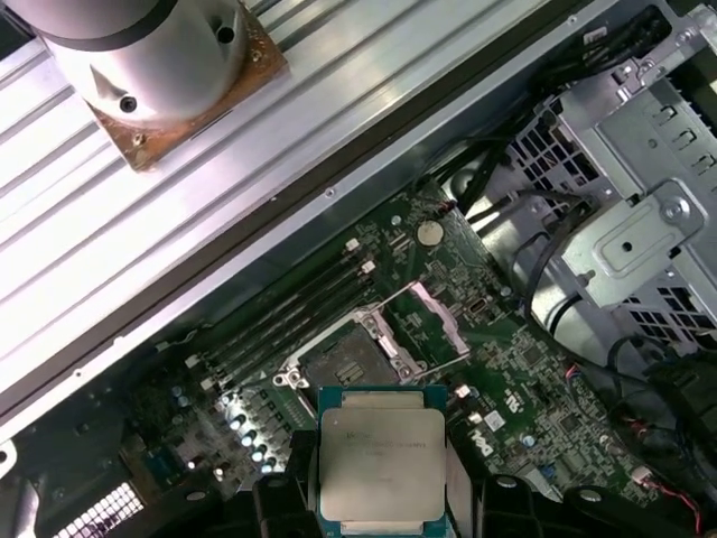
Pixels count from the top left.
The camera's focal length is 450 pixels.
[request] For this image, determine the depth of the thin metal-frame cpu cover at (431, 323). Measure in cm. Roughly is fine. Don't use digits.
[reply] thirty-four centimetres
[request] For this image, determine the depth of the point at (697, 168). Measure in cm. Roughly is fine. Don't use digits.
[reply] twenty-seven centimetres
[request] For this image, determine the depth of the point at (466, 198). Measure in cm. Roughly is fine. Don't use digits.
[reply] thirty-six centimetres
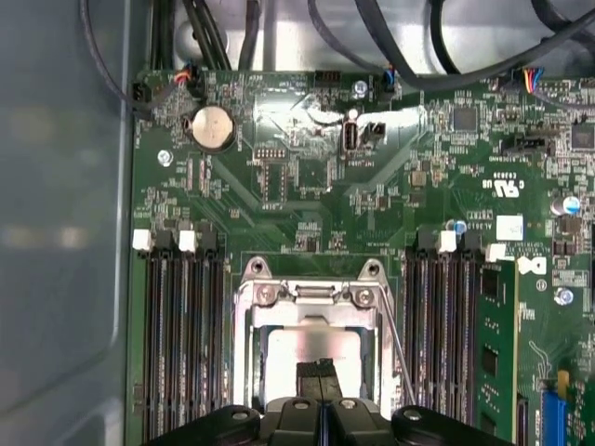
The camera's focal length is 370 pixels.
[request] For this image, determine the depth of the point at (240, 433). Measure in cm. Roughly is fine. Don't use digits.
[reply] ten centimetres
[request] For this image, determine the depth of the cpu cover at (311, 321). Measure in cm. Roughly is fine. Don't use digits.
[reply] seventeen centimetres
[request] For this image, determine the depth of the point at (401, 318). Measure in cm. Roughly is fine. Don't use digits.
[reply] eighteen centimetres
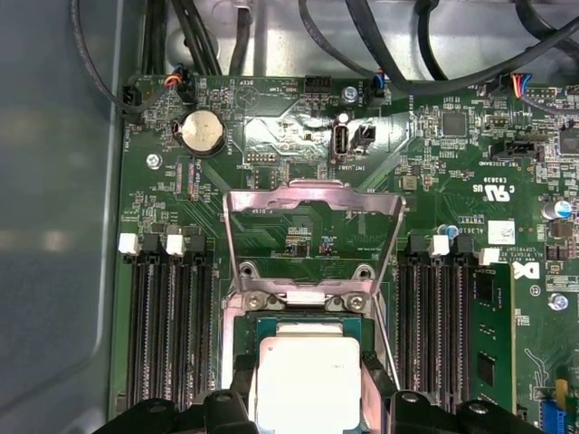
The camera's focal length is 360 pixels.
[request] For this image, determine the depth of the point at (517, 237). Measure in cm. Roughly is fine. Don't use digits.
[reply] seventeen centimetres
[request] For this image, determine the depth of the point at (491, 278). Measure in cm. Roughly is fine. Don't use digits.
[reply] fifteen centimetres
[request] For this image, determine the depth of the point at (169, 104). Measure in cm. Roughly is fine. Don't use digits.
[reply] eighteen centimetres
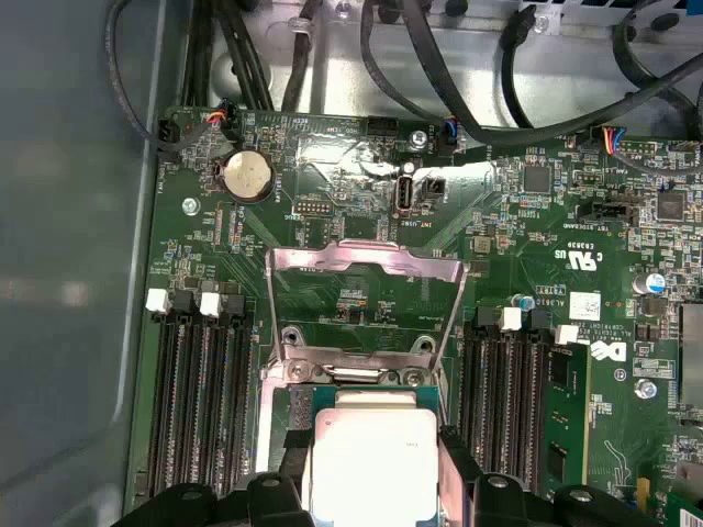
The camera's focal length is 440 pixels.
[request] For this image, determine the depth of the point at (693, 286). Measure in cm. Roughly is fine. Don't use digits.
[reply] eighteen centimetres
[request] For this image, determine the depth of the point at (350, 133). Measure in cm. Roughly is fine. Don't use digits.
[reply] nineteen centimetres
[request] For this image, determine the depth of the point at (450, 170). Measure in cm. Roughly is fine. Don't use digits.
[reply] eighteen centimetres
